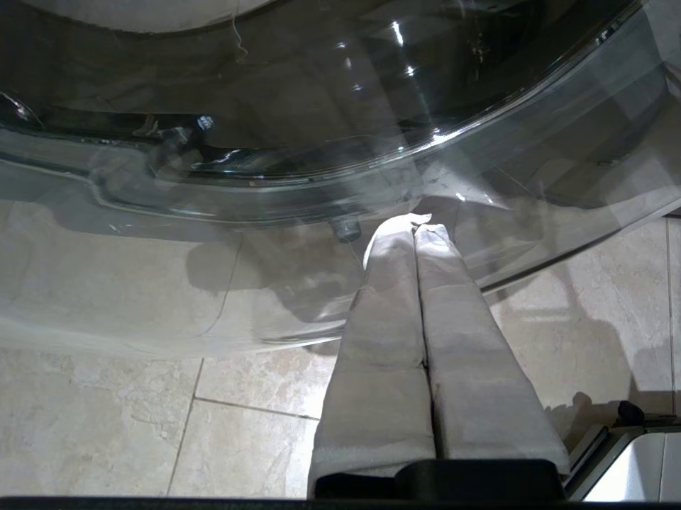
The camera sees the spot at (14, 469) at a depth of 26.6 inches.
The tiled floor at (93, 411) has a depth from the camera of 27.3 inches.
The spot at (273, 360) appears at a camera distance of 27.5 inches.
Going straight from the spot at (664, 489) to the tiled floor at (93, 411) covers 28.2 inches.
Between the spot at (273, 360) and the spot at (14, 469), the distance is 15.3 inches.
